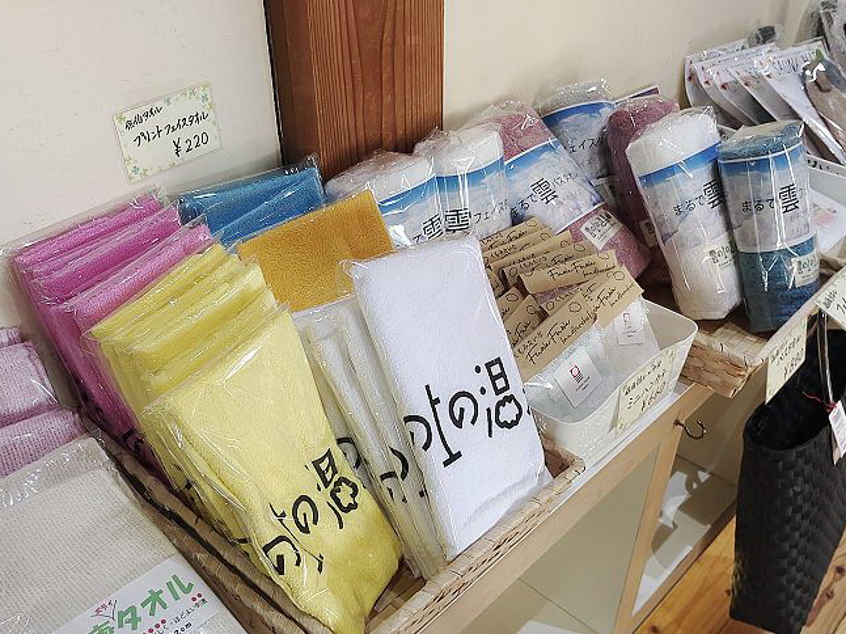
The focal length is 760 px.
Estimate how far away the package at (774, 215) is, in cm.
80.7
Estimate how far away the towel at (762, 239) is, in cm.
80.7
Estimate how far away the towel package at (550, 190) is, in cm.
82.6
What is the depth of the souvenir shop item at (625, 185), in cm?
89.8
